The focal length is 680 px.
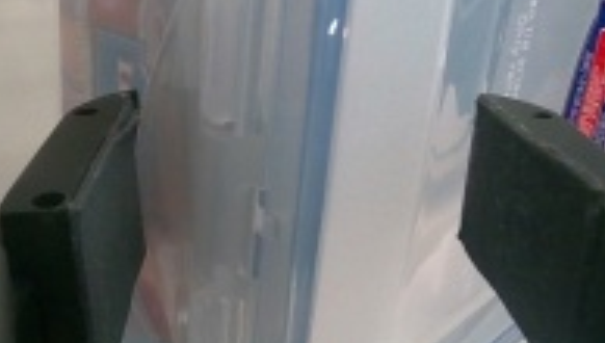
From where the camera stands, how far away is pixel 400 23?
10.8 centimetres

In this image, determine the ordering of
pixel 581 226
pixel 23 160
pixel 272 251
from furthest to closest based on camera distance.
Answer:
pixel 23 160 → pixel 272 251 → pixel 581 226

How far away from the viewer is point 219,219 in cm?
11.3

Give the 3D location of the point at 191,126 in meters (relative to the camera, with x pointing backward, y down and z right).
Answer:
(-0.112, -0.008, -0.019)

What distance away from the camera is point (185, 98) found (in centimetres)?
11.2

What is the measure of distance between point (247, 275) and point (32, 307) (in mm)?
41

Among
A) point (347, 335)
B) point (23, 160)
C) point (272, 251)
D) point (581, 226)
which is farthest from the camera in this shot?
point (23, 160)

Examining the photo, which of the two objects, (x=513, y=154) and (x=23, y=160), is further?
(x=23, y=160)

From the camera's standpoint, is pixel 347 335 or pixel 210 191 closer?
pixel 210 191

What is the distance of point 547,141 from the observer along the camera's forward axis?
9.4 cm

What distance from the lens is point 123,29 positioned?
0.128 m

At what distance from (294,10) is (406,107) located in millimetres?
37

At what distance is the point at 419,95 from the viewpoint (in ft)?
0.409

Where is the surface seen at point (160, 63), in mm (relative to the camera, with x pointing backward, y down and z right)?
(-118, -19, -25)

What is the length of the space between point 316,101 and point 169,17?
0.033 meters

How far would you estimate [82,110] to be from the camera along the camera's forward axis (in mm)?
105

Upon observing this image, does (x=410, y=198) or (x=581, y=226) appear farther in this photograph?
(x=410, y=198)

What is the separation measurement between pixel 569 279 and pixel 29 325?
66mm

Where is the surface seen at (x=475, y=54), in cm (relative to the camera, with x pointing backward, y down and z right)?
(-13.9, -2.4, 3.5)

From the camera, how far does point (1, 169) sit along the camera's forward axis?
29.2 centimetres

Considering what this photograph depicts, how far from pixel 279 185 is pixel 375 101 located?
22 mm

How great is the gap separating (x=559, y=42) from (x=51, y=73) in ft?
0.814

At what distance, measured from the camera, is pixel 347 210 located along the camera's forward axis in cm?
11.6
